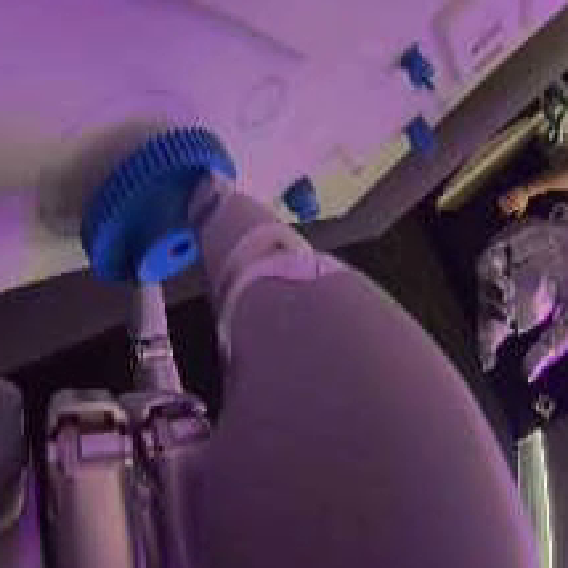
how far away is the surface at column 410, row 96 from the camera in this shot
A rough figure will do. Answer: 24cm
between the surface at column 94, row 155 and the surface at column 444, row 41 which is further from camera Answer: the surface at column 444, row 41
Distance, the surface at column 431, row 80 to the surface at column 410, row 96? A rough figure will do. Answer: 6cm
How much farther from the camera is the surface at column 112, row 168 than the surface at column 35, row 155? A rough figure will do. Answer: 3cm
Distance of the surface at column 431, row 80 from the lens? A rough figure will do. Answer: 19cm
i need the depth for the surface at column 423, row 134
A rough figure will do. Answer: 28cm
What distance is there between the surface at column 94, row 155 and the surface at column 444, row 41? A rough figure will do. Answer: 20cm
